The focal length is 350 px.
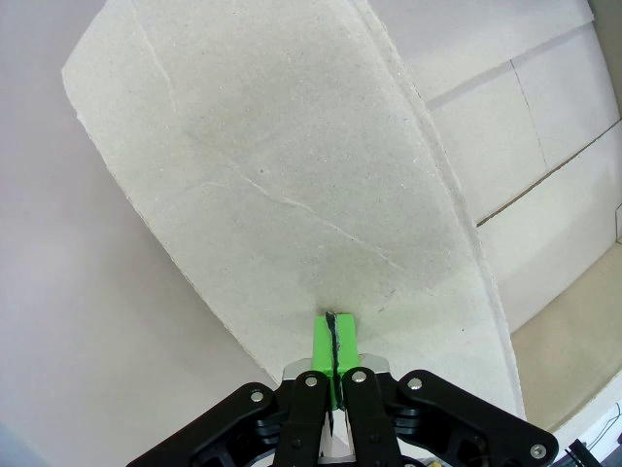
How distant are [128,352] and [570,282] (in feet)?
1.280

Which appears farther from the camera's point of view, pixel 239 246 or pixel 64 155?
pixel 64 155

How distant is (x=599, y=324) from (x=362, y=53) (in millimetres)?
297

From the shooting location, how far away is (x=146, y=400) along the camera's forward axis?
0.246 metres

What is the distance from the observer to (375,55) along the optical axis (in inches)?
3.80

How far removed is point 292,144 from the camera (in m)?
0.112

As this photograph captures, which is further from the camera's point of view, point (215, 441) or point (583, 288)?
point (583, 288)

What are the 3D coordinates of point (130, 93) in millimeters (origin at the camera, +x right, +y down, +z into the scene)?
(-64, -52, 108)

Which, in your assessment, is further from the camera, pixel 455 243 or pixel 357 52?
pixel 455 243

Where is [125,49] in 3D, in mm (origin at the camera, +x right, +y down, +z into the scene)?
(-65, -67, 101)

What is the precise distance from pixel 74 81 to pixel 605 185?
39.6 centimetres

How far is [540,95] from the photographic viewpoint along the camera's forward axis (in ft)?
0.681

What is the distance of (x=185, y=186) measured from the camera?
0.400ft

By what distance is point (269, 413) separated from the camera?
91 mm

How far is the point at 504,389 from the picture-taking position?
15.4 centimetres

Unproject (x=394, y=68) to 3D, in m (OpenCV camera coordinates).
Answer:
(0.026, -0.053, 0.099)

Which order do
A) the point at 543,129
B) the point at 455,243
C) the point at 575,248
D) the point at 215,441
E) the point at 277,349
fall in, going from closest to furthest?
the point at 215,441 < the point at 455,243 < the point at 277,349 < the point at 543,129 < the point at 575,248

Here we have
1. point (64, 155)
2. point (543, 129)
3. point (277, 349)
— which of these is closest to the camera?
point (277, 349)

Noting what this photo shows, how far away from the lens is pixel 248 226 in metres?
0.126

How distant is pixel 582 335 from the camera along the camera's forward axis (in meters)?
0.228

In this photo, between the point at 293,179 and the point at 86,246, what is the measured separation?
16.5cm

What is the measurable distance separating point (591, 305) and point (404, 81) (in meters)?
0.289

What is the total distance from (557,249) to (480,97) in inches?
6.06
